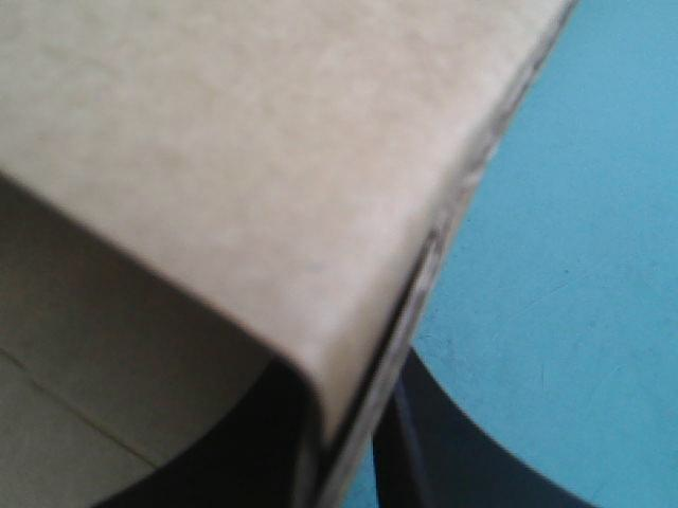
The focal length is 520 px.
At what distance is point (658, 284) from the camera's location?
0.264 m

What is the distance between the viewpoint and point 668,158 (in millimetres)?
300

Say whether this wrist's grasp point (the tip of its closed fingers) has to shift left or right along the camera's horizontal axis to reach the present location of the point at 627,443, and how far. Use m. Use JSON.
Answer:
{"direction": "right", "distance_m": 0.123}

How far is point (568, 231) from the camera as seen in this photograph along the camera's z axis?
0.273 meters

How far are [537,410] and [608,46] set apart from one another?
0.239 metres

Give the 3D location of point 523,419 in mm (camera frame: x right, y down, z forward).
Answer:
(81, 82, 228)

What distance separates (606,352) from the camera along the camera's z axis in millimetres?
245

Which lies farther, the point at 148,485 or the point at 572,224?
the point at 572,224

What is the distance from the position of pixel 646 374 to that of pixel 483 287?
0.081m

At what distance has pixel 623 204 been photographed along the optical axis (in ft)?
0.930

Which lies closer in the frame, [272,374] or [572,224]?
[272,374]

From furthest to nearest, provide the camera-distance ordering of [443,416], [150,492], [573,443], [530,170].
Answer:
[530,170] > [573,443] > [443,416] > [150,492]

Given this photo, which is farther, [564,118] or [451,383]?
[564,118]

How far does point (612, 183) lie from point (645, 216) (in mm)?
24

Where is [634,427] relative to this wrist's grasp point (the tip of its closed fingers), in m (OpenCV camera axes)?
(0.128, 0.054, 0.108)

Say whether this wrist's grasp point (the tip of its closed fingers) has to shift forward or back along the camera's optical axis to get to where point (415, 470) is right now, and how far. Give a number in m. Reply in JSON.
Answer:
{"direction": "back", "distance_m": 0.055}

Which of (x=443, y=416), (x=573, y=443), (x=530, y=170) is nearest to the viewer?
(x=443, y=416)

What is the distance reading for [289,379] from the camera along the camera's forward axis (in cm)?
9.4

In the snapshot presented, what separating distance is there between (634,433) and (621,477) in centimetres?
2.0

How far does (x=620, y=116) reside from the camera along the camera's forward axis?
1.022 ft

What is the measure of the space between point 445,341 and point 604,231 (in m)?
0.108

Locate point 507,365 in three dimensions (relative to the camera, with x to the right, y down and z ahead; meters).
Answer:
(0.077, 0.062, 0.239)

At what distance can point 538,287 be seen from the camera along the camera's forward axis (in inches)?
10.13

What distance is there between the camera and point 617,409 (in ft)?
0.767

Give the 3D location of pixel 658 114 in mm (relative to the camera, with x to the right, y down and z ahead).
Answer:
(191, -68, 315)

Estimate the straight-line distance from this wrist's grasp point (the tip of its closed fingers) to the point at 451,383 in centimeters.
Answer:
12.6
